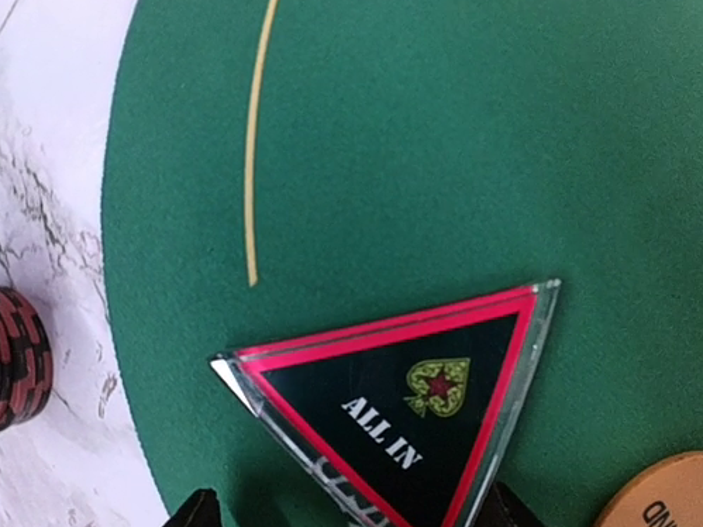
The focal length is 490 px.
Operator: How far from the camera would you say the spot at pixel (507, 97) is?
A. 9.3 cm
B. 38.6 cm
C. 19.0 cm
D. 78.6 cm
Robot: A
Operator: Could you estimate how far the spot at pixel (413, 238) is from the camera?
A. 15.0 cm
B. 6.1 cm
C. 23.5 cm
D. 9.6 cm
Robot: D
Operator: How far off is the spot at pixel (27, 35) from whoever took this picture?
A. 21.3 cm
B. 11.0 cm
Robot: B
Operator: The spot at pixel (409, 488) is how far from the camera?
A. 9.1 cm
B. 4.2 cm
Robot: A
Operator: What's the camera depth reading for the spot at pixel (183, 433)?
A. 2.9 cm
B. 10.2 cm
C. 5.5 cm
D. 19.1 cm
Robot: B
